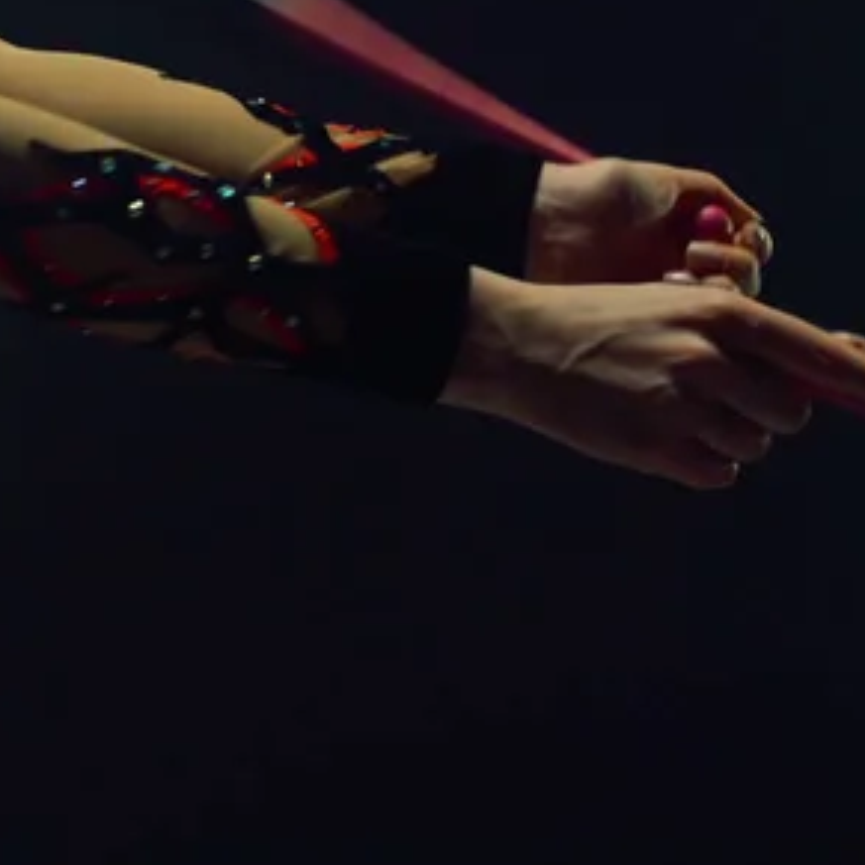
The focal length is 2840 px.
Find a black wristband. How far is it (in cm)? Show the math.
Position in the image: (396, 316)
Edge pixels: (393, 239), (396, 399)
Size in the image = sqrt((396 - 393)^2 + (399 - 239)^2) = 160 px
True size: about 6.0 cm
Depth = focal length * true size / size in the image = 2840 * 6.0 / 160 = 106.5 cm
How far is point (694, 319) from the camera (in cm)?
107.2
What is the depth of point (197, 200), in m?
1.063
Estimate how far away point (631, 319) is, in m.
1.076
